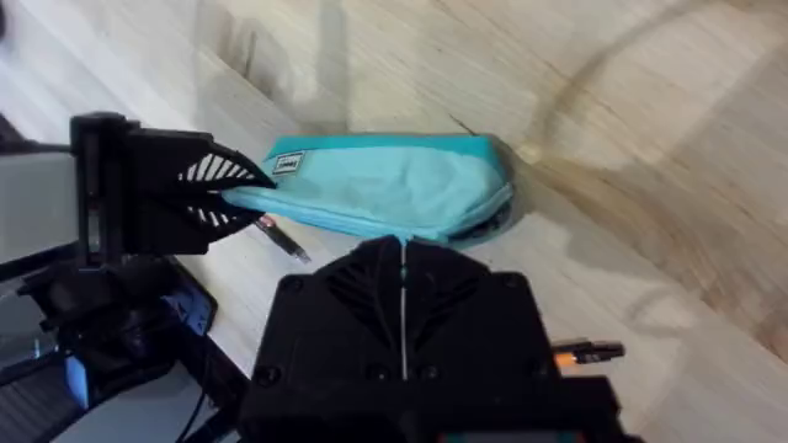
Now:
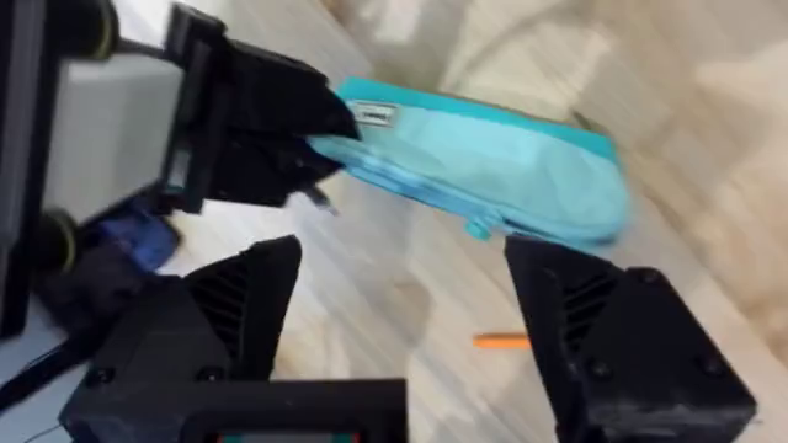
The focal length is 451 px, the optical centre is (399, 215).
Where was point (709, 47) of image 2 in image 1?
[550, 26]
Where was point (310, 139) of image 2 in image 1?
[223, 193]
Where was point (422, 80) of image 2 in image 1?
[336, 126]
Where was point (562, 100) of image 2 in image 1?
[444, 114]
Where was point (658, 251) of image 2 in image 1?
[586, 245]
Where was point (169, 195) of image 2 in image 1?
[92, 258]
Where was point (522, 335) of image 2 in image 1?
hidden
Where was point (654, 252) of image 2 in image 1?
[583, 247]
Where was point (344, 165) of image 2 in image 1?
[257, 213]
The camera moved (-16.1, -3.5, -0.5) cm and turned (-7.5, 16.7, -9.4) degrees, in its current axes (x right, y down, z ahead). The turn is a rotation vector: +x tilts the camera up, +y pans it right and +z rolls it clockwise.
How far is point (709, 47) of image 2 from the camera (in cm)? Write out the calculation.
Same point in image 1: (550, 26)
Lens distortion: small
Corrected for the turn = (550, 26) rotated by (7.5, -16.7, 9.4) degrees = (451, -16)
Disparity in x = 451 - 709 = -258 px
Pixels from centre = 451 - 399 = 52 px
Depth = (focal length * move right - pixels from centre * move ahead) / disparity = (451 * (-16.1) - 52 * (-0.5)) / (-258) = (-7261.1 - (-26)) / (-258) = -7235.1 / (-258) = 28.0 cm
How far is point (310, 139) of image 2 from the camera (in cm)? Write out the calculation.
Same point in image 1: (223, 193)
Lens distortion: small
Corrected for the turn = (223, 193) rotated by (7.5, -16.7, 9.4) degrees = (54, 76)
Disparity in x = 54 - 310 = -256 px
Pixels from centre = 54 - 399 = -345 px
Depth = (focal length * move right - pixels from centre * move ahead) / disparity = (451 * (-16.1) - (-345) * (-0.5)) / (-256) = (-7261.1 - 172.5) / (-256) = -7433.6 / (-256) = 29.0 cm
